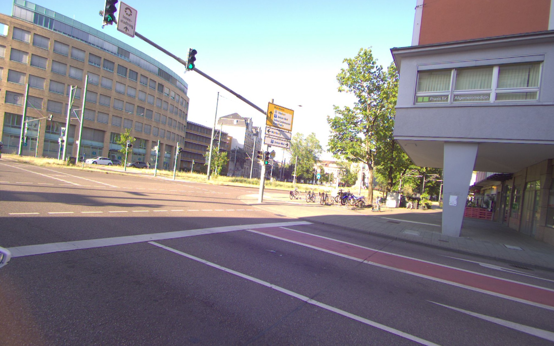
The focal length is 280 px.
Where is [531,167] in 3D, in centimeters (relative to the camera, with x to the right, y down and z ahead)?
(1488, -73, 1671)

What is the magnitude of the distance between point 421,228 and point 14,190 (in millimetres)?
16503

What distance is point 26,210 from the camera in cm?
674

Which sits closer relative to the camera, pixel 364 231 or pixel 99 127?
pixel 364 231

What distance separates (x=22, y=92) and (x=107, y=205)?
2289 inches

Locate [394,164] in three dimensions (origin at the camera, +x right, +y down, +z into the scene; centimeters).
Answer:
(1422, -188, 3469)

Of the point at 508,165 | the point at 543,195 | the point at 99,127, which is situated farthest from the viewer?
the point at 99,127

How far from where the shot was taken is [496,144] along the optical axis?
12040 millimetres

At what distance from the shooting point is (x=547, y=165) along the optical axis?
14.0m

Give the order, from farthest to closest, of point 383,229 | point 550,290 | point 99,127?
point 99,127, point 383,229, point 550,290

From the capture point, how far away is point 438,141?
1285 centimetres

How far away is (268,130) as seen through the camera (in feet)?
56.6

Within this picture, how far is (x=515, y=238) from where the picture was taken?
13.9m

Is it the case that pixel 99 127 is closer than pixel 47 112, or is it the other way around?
pixel 47 112

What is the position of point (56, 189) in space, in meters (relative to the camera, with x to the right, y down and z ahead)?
(-8.55, 0.31, 10.99)

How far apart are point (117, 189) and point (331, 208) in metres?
14.2

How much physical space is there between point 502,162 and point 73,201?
21019mm

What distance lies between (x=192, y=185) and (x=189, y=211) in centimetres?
1475

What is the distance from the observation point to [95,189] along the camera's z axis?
1262cm

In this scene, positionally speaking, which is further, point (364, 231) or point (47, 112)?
point (47, 112)

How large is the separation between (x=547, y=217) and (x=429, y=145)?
22.1 ft

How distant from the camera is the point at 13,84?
48.6 m

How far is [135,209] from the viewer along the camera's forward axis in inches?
354
